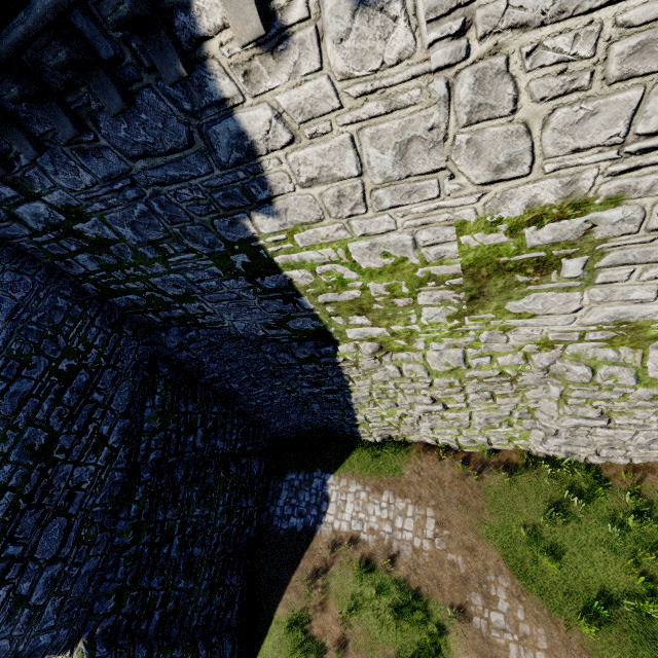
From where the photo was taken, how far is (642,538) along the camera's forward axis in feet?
27.8

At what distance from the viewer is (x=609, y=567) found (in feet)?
27.9

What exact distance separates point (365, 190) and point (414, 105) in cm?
120

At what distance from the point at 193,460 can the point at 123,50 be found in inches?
423

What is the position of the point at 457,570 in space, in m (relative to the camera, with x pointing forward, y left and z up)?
(9.70, -3.78, -7.11)

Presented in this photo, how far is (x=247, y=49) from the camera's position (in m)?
3.34

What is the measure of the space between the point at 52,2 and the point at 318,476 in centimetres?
1318

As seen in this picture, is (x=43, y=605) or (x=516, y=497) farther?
(x=516, y=497)

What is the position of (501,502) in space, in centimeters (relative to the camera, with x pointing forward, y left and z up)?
(1003, -525, -528)

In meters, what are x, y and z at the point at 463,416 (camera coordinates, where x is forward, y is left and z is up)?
(9.79, -3.99, -2.62)

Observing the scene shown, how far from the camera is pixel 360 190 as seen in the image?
4.54 m

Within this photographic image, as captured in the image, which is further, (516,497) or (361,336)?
(516,497)

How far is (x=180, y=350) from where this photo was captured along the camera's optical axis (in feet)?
33.5

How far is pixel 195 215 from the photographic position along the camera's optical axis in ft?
18.2

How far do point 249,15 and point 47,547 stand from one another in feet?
36.1

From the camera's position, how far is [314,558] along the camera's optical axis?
1131 cm

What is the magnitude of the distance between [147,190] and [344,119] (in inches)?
135

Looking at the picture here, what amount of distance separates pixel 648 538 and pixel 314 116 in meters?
12.4

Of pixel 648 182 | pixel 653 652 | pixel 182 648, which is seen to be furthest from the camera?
pixel 182 648

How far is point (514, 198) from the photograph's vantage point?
4.23 m

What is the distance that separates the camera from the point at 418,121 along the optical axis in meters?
3.63

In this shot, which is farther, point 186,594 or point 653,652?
point 186,594

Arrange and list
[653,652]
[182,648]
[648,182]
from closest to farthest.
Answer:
1. [648,182]
2. [653,652]
3. [182,648]
